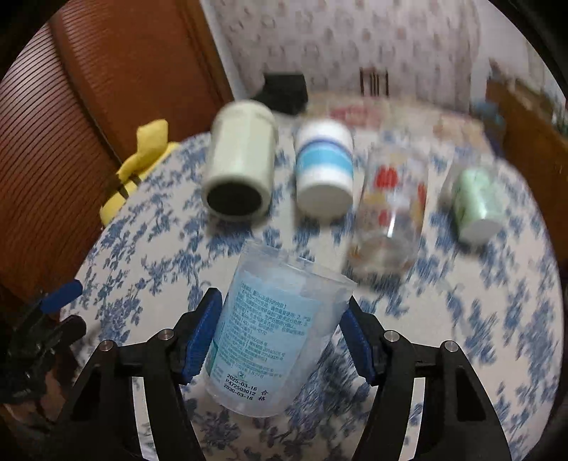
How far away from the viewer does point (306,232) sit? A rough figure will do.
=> About 0.21 m.
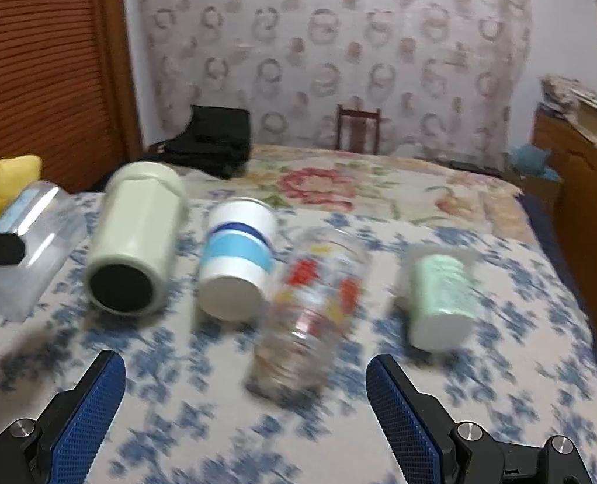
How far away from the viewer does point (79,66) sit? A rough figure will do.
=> About 0.95 m.
